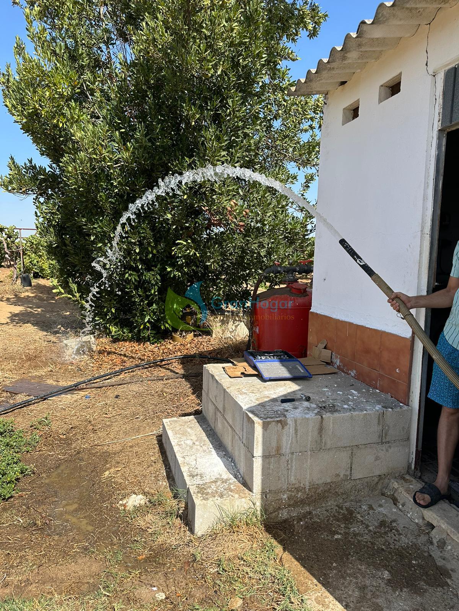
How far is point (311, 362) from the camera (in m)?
3.785
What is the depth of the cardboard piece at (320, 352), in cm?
388.5
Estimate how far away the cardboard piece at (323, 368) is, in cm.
354.7
